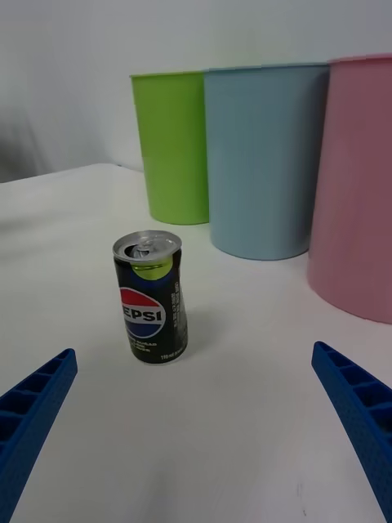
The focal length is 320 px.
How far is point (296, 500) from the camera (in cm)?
18.1
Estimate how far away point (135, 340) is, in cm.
26.4
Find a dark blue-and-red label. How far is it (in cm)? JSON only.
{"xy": [140, 315], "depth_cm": 24.7}
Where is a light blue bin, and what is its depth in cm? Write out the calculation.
Location: (265, 142)
Edge pixels: (266, 66), (273, 259)
Size in pixels = sqrt((273 - 266)**2 + (259 - 66)**2) = 193 px
Real size ~ 21.7 cm
Depth = focal length * real size / size in pixels = 320 * 21.7 / 193 = 36.0 cm
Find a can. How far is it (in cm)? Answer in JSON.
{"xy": [147, 271], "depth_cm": 22.7}
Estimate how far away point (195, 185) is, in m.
0.50
